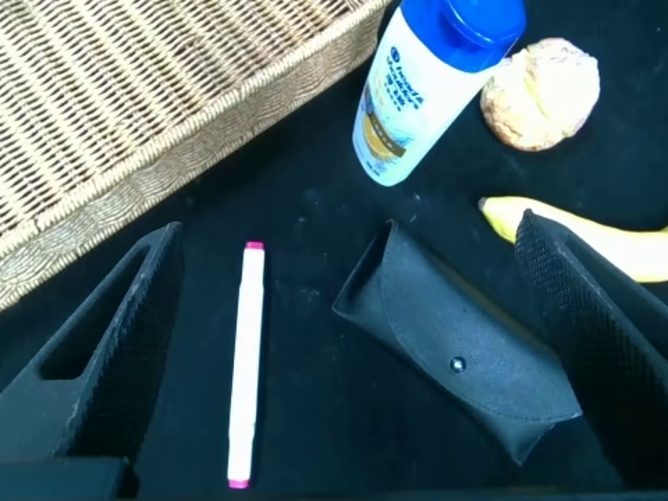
How far is the spot at (356,213) located from the spot at (210,280)? In mm, please. Digits only. 112
Is the spot at (356,213) less than 400 millimetres away from where the picture was taken? Yes.
Estimate how far the spot at (112,333) lies from the spot at (632,45) in the physical scene. In mm, please. Digits only. 462
Which one is closer up, the spot at (632,45) or the spot at (487,102)? spot at (487,102)
Taking depth into account, what's the distance between the spot at (510,138) and the spot at (54,252)? In mm, please. Digits only. 318
How far away from the viewer does the spot at (54,252) sit? In mm, please. Digits only. 264
The spot at (112,333) is how far from the camera? In mm, please. Digits only. 79
